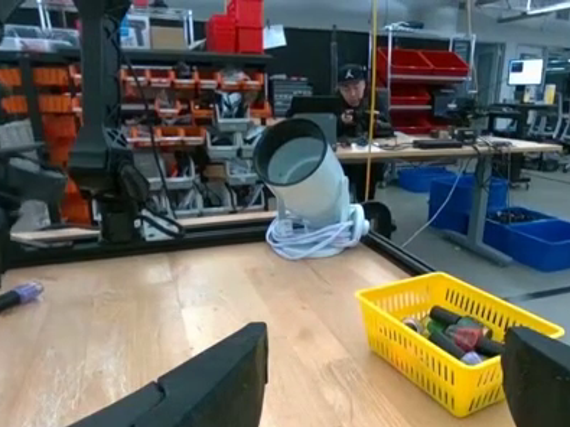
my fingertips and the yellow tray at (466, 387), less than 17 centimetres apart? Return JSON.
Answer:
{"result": false}
